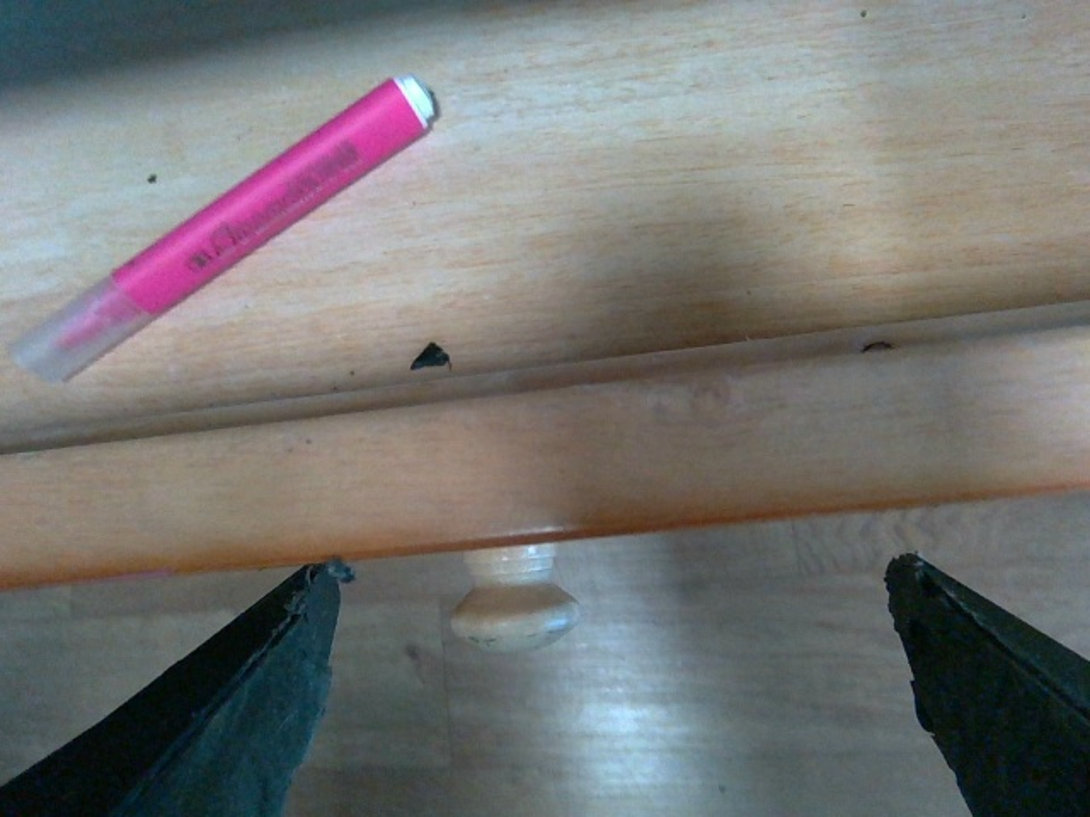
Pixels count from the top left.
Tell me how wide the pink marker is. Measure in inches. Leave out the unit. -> 0.7
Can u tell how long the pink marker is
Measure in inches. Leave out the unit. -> 5.4
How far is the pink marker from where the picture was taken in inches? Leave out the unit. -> 7.3
